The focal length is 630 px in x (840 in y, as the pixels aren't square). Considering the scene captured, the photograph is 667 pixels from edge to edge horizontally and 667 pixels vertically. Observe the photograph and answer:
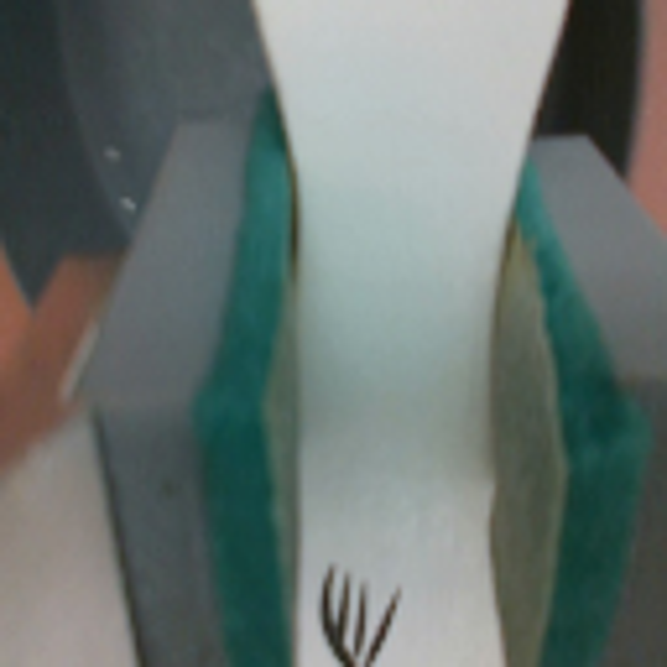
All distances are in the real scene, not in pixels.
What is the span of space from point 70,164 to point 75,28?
2.6cm

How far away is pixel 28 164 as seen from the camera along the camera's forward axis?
0.17 m

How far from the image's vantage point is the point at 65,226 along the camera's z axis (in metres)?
0.18

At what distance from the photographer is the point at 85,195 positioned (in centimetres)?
17.6

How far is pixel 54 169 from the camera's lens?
0.17 m

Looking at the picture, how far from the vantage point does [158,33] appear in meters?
0.17

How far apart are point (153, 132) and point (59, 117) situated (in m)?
0.02

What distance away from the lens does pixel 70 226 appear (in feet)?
0.58

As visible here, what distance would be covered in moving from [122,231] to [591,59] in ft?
0.44

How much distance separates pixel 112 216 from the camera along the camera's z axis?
7.00 inches

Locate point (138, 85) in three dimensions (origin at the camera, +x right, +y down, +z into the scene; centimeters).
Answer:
(-5.2, -5.1, 17.0)

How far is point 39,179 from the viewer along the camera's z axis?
6.81 inches

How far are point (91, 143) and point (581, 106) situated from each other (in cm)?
13.6

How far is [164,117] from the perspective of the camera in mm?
172

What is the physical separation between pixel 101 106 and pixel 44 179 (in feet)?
0.07

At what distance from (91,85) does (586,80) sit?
0.442 feet

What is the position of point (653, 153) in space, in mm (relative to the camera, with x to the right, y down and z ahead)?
(94, -41, 187)

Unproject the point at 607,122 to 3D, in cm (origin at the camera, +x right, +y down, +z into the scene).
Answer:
(7.7, -4.6, 18.0)
